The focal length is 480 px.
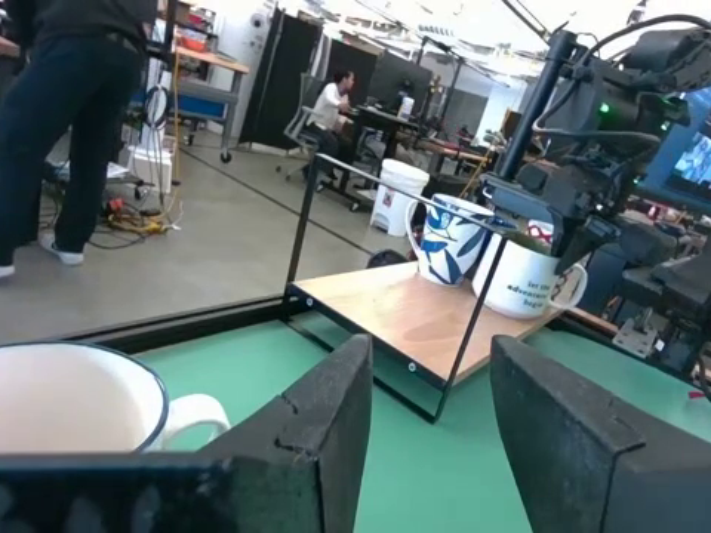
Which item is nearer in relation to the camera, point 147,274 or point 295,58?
point 147,274

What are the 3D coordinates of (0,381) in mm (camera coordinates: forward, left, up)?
(184, 130, -42)

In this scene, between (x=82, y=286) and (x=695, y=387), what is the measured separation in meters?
2.013

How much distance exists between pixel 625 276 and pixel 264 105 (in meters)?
3.758

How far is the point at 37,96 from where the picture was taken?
155.0 centimetres

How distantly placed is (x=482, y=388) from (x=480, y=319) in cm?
8.4

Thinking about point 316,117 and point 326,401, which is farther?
point 316,117

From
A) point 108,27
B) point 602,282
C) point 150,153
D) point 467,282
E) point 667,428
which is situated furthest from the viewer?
point 150,153

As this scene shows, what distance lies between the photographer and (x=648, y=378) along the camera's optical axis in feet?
2.022

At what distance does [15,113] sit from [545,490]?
6.231ft

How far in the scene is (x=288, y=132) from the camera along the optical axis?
4.247 meters

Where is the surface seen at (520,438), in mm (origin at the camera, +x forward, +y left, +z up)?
(85, -30, -31)

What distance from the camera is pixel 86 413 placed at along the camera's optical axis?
186 millimetres

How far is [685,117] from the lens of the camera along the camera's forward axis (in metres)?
0.473

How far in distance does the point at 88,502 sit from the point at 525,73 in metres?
4.595

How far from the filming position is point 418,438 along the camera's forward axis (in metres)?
0.384

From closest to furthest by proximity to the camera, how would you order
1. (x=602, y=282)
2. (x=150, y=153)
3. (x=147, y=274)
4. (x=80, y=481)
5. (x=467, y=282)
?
(x=80, y=481) → (x=467, y=282) → (x=602, y=282) → (x=147, y=274) → (x=150, y=153)

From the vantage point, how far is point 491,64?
13.488 ft

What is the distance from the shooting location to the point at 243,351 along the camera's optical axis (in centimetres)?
43.9

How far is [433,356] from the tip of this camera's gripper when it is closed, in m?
0.324

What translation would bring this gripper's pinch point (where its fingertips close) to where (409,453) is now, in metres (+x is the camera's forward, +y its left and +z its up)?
(0.256, -0.024, -0.124)

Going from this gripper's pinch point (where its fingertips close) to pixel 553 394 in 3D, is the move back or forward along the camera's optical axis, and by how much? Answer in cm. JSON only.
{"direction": "back", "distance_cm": 3.6}

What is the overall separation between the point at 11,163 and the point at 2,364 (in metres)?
1.742

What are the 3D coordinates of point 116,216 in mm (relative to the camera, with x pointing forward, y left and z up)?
(2617, 1256, 261)

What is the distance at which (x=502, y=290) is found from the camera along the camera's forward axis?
57.0cm

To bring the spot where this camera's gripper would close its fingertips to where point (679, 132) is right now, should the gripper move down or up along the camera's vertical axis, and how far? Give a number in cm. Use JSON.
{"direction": "up", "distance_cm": 27.2}

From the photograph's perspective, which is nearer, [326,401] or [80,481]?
[80,481]
